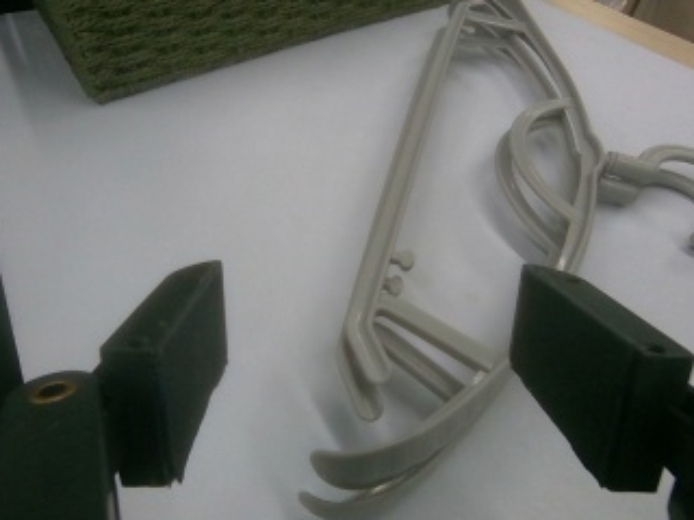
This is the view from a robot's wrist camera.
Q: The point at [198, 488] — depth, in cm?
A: About 17.3 centimetres
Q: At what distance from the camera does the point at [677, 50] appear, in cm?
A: About 44.2 centimetres
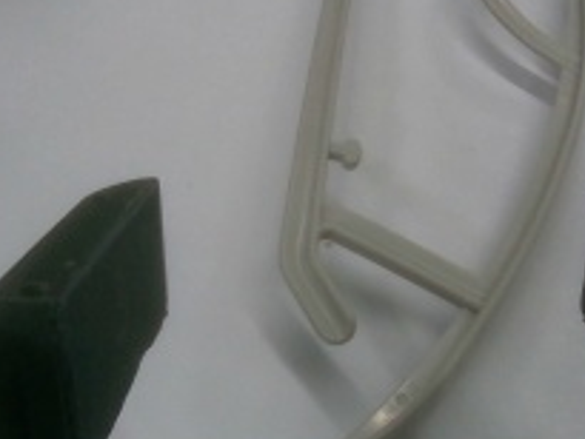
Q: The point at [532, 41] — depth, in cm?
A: About 23.3 centimetres
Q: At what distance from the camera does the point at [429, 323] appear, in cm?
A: About 18.2 centimetres
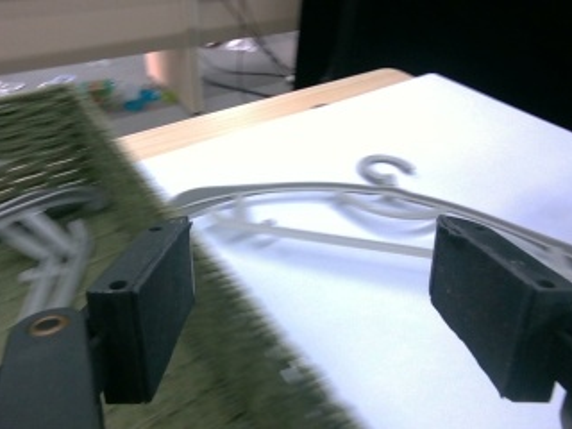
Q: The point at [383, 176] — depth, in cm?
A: About 45.7 centimetres
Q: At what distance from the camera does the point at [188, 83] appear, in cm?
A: About 181.5 centimetres
